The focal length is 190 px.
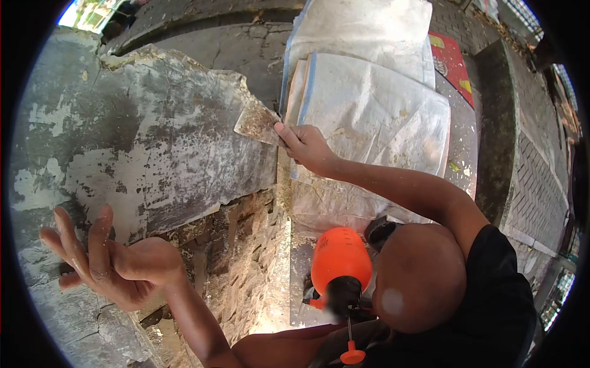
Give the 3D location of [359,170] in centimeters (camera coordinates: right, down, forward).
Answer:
(10.2, -2.3, 30.6)

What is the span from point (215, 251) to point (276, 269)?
3.360 feet

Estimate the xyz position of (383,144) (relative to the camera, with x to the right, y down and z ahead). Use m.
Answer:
(0.222, -0.105, 0.454)

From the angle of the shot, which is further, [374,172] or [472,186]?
[472,186]

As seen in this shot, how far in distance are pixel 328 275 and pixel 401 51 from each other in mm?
662

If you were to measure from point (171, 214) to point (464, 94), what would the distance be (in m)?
0.831

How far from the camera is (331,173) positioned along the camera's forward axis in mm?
333

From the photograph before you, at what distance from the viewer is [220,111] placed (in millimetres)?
228

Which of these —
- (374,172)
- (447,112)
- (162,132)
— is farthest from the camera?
(447,112)

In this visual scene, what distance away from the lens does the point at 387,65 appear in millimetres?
440

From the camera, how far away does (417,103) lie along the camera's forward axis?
407 mm

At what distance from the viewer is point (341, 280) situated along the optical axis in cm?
31.6

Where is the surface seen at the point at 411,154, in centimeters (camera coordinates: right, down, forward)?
(31.1, -8.4, 45.4)

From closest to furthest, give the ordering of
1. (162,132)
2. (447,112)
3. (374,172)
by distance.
(162,132)
(374,172)
(447,112)

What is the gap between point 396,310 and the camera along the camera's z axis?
13.1 centimetres

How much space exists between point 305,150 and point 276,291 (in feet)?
4.309

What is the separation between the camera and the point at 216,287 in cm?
37.2

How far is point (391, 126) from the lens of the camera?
0.435 meters

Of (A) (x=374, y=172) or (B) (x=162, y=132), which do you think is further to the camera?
(A) (x=374, y=172)

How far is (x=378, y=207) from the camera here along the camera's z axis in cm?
50.6

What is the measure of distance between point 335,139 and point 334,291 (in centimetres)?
36.5

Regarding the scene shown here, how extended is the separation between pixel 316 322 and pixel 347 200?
0.480 m

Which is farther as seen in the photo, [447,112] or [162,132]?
[447,112]
